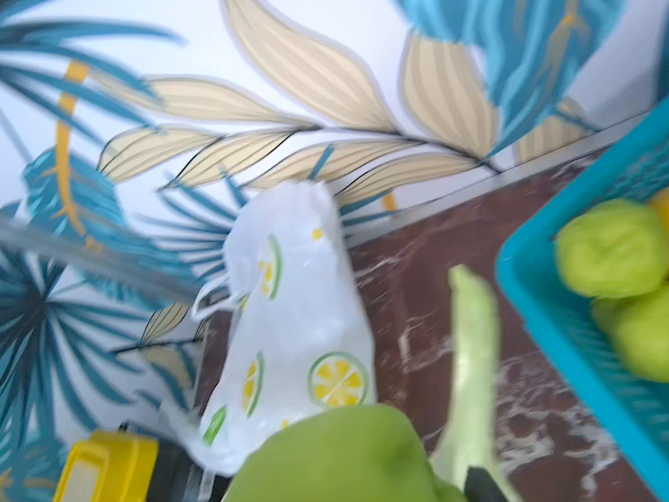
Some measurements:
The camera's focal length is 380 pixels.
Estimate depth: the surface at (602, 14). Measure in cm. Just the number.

32.5

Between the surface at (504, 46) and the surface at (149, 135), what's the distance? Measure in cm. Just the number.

40.9

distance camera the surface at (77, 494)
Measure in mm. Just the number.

501

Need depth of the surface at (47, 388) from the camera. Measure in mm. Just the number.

642

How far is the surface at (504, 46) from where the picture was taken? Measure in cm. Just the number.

35.6

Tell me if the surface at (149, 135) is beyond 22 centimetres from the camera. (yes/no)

yes

